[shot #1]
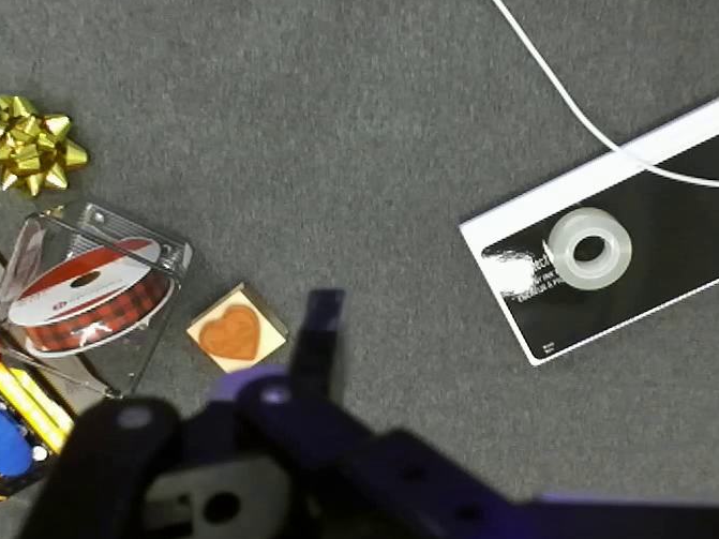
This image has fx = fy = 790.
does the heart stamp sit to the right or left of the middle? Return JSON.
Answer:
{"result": "left"}
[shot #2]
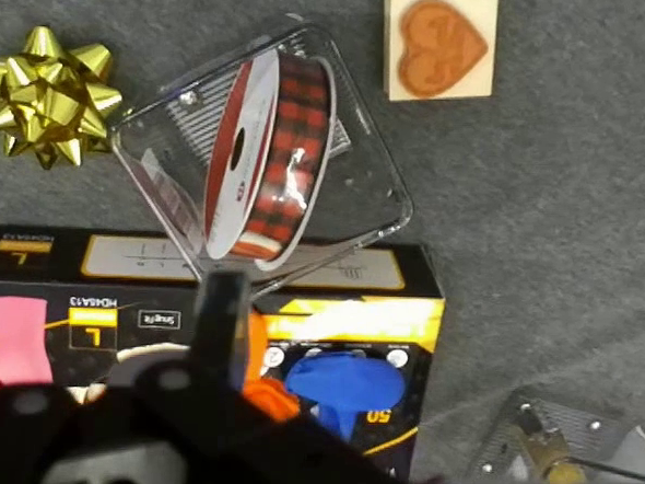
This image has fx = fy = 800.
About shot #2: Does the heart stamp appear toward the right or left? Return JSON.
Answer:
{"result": "right"}
